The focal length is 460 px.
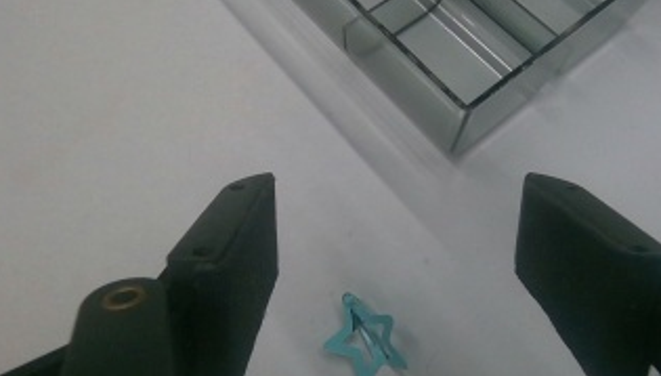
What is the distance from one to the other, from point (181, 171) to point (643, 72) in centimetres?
19.7

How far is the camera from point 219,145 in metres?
0.18

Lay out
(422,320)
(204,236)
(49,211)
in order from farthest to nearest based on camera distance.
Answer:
(49,211)
(422,320)
(204,236)

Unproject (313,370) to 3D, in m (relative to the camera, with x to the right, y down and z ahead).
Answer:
(-0.005, 0.060, 0.152)

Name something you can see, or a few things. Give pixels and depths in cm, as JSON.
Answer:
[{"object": "teal star clip", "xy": [364, 341], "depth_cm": 15.2}, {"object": "compartment box", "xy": [494, 19], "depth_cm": 19.0}]

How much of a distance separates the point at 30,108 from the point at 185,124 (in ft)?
0.22

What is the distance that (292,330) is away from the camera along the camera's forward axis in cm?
15.7

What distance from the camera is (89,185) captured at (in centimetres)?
17.9

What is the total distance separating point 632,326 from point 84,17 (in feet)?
0.77

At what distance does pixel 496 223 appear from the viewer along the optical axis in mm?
167

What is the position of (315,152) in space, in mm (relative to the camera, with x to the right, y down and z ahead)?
(-6, -14, 181)

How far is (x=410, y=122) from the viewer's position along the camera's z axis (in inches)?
7.22

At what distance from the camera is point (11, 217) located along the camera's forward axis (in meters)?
0.18

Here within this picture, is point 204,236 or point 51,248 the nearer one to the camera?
point 204,236

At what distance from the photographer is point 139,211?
175 millimetres

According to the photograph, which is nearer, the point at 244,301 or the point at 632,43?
the point at 244,301

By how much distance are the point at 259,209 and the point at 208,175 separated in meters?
0.10

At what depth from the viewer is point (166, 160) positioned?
0.18 meters
